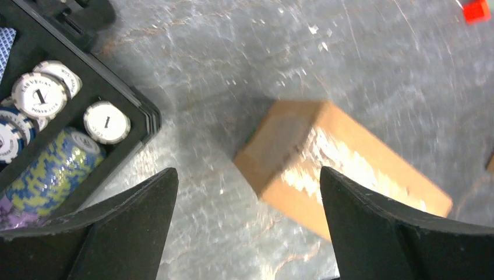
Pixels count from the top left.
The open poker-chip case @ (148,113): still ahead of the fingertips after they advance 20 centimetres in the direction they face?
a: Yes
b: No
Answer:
b
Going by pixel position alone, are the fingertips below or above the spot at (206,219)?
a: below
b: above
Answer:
b
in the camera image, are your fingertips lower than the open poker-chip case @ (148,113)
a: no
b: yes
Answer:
b
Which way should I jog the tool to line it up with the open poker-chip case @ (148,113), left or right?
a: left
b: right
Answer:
a
